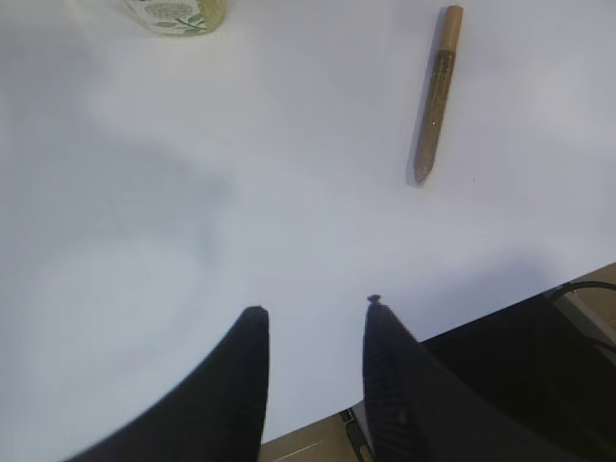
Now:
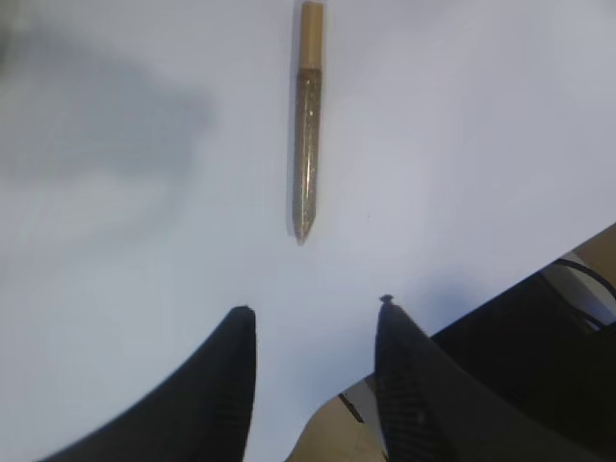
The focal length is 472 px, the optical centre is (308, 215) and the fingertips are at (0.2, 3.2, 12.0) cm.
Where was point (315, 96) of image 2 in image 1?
[447, 73]
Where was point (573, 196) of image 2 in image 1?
out of view
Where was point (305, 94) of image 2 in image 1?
[440, 69]
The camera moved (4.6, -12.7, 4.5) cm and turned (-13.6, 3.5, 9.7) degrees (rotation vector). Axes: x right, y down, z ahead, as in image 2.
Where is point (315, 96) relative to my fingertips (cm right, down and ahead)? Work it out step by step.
Match in image 1: (447, 73)
Lens distortion: small
Without the rotation = (447, 73) rotated by (13.6, -3.5, -9.7) degrees = (392, -80)
Parallax in y = -80 - 96 = -176 px
Pixels from centre = -80 - 215 = -295 px
Depth = (focal length × move down - pixels from centre × move ahead) / parallax = (472 × (-12.7) - (-295) × 4.5) / (-176) = (-5994.4 - (-1327.5)) / (-176) = -4666.9 / (-176) = 26.5 cm
Right of the camera = (x - centre x) × depth / focal length = (315 - 308) × 26.5 / 472 = 0.4 cm
Down from the camera = (y - centre y) × depth / focal length = (96 - 215) × 26.5 / 472 = -6.7 cm
Offset = (right, down, depth) - fingertips = (0.4, -6.7, 26.5) - (0.2, 3.2, 12.0) = (0.2, -9.9, 14.5) cm
Would closing now pinch that exact spot? no
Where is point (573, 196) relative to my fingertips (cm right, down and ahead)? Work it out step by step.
Match in image 1: out of view, so can't triangulate
Depth ≈ 30.8 cm
Right of the camera ≈ 17.1 cm
Down from the camera ≈ -1.2 cm
Offset = (right, down, depth) - fingertips = (17.1, -1.2, 30.8) - (0.2, 3.2, 12.0) = (16.9, -4.4, 18.8) cm
Would closing now pinch that exact spot? no
